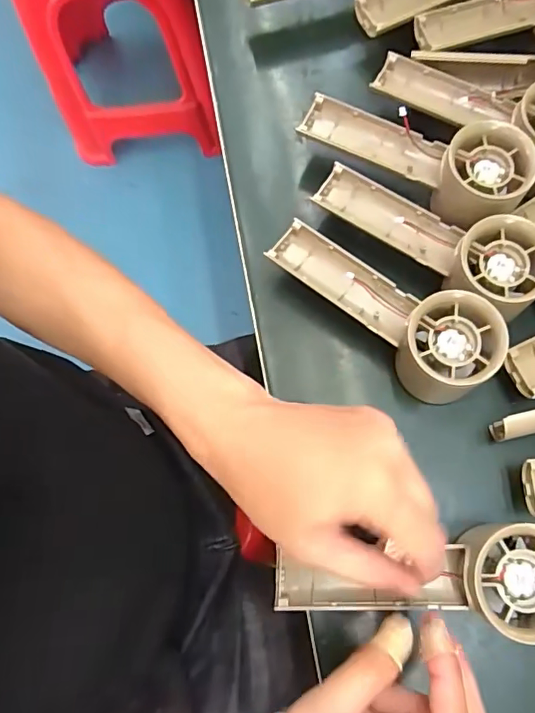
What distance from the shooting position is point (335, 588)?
0.265 metres

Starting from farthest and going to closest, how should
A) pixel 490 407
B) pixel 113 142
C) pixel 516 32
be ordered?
pixel 113 142 > pixel 516 32 > pixel 490 407

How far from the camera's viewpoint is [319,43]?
0.427 m

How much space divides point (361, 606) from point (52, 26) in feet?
3.943

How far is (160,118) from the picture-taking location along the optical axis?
3.955ft

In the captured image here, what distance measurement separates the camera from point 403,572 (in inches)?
8.97

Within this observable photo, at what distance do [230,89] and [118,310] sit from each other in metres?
0.226

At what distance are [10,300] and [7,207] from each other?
0.059 m

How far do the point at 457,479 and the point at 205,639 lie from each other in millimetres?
278

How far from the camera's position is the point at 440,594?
25.7 cm

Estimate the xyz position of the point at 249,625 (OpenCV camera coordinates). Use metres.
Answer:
(-0.012, 0.257, 0.464)

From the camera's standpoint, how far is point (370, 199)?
340 mm

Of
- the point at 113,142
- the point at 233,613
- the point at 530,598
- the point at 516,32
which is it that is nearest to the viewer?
the point at 530,598

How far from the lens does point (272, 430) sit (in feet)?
0.766

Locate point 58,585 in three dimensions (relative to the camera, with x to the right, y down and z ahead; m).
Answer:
(-0.131, 0.151, 0.335)

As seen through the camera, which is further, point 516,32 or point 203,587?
point 203,587

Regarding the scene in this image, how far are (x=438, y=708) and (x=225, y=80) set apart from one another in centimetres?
43.7

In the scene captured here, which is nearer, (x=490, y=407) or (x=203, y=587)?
(x=490, y=407)

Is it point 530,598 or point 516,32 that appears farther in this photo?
point 516,32

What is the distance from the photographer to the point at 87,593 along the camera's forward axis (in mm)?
352

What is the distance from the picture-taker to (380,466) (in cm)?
20.6

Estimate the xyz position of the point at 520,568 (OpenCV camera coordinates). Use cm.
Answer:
(13.6, 11.4, 24.3)

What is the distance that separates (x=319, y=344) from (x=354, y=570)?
232 mm
